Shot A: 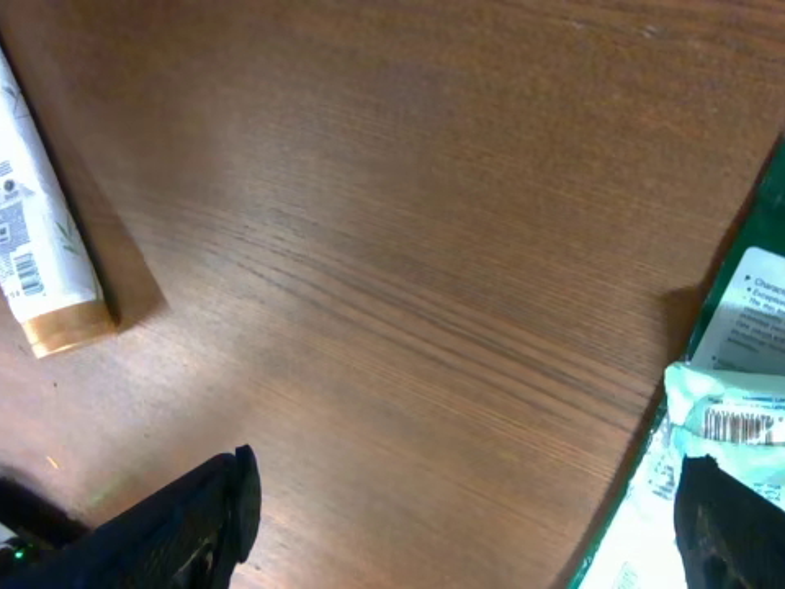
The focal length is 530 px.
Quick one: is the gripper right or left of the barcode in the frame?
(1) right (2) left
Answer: (2) left
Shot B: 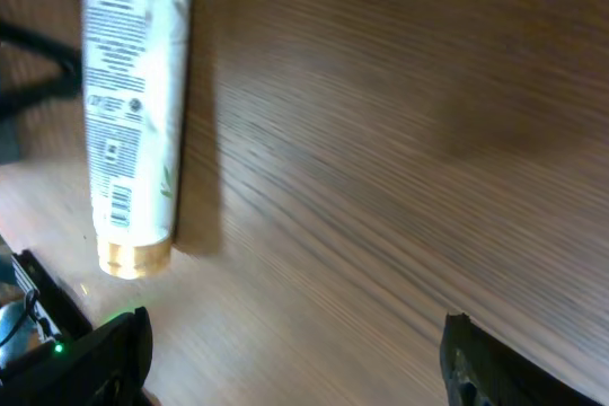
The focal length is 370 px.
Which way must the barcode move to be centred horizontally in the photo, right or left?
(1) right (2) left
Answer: (1) right
